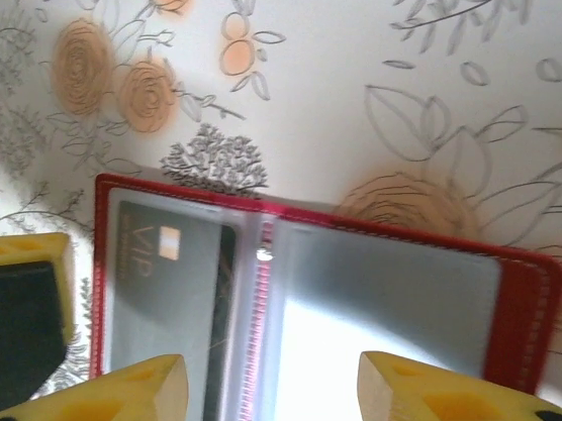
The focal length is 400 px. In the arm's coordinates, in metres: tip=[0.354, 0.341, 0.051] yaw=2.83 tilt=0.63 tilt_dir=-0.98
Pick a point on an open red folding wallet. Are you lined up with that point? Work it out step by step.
Open red folding wallet: at (523, 302)
Where the gripper would land if it went straight down: (325, 328)
Gap right in the picture: about 0.052 m
Gap up in the picture: about 0.014 m
Picture right, in the arm's axes = (cos(yaw), sin(yaw)) = (cos(2.83), sin(2.83)) = (-0.952, 0.307)
Picture up, in the arm's axes = (-sin(yaw), cos(yaw)) = (-0.307, -0.952)
Move = gap right * picture right + gap up * picture up = 0.052 * (-0.952, 0.307) + 0.014 * (-0.307, -0.952) = (-0.054, 0.003) m
Target = tip + move = (0.354, 0.341) + (-0.054, 0.003) = (0.300, 0.344) m
Distance to move = sqrt((-0.054)^2 + 0.003^2) = 0.054 m
Lined up (within 0.02 m)? 0.054 >= 0.02, so no
